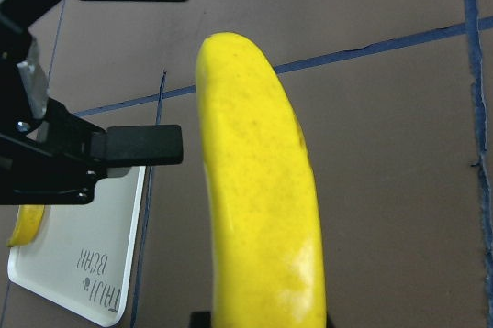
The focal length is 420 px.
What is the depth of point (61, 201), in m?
0.226
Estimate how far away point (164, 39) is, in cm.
64.3
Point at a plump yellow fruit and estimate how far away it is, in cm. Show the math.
Position in the image: (260, 179)
Opposite edges: (208, 184), (313, 177)
Apparent size = sqrt((313 - 208)**2 + (184 - 177)**2) = 105 px
True size ~ 3.1 cm
Depth = focal length * true size / apparent size = 420 * 3.1 / 105 = 12.4 cm
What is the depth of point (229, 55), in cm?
14.9
